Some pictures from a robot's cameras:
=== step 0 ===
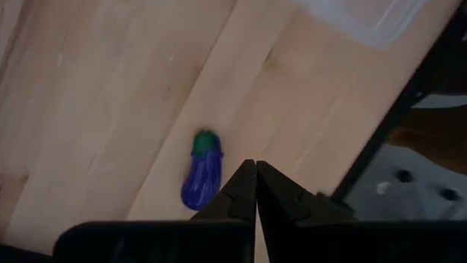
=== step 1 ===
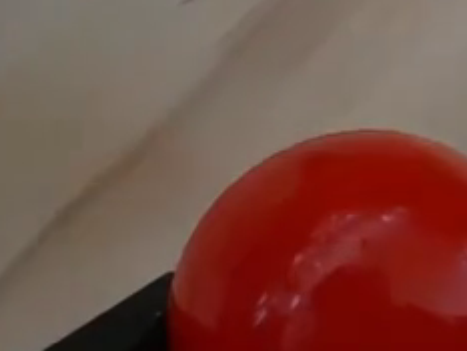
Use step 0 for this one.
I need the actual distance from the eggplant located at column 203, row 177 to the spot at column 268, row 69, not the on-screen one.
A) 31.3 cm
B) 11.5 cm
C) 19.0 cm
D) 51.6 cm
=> B
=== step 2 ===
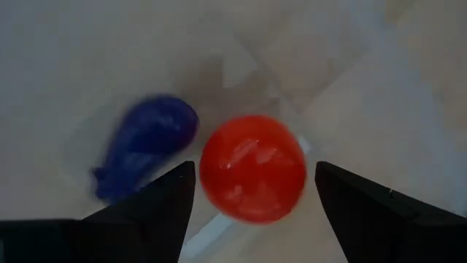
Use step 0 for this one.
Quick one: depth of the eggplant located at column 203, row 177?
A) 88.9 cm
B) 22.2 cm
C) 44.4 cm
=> B
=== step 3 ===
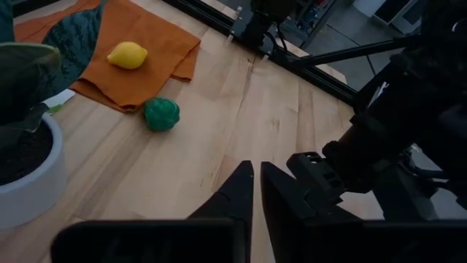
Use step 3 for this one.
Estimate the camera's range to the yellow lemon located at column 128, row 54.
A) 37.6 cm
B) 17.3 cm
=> A
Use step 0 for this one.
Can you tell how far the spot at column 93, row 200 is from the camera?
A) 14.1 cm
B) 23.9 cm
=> B
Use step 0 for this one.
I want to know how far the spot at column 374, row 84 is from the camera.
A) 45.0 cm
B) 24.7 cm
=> B
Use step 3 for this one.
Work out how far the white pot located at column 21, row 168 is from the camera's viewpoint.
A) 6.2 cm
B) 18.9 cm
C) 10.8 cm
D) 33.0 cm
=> B
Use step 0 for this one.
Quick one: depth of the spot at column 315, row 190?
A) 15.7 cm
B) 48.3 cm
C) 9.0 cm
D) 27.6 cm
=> D
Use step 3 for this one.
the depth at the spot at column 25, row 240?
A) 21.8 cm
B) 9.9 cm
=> A
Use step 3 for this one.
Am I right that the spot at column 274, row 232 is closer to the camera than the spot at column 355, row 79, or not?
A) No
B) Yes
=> B
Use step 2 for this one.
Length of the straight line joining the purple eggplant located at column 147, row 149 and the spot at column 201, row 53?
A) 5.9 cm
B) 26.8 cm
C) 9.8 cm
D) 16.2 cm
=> A
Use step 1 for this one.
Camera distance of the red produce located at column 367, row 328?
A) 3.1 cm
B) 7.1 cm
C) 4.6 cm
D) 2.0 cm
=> B
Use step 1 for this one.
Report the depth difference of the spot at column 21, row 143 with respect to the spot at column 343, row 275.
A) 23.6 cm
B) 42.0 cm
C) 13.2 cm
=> C
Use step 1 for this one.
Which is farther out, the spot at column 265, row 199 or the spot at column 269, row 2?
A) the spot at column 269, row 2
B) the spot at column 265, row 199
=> A
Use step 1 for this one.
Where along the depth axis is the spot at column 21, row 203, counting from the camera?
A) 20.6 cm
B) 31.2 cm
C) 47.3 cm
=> A
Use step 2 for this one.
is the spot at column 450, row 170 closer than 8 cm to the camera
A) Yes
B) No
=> B
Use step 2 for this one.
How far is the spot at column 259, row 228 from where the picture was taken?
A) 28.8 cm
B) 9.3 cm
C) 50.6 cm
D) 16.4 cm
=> D
